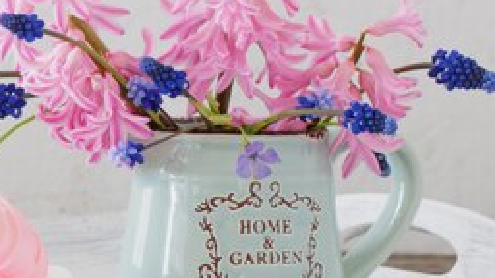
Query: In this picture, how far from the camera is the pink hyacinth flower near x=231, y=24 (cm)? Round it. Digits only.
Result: 107
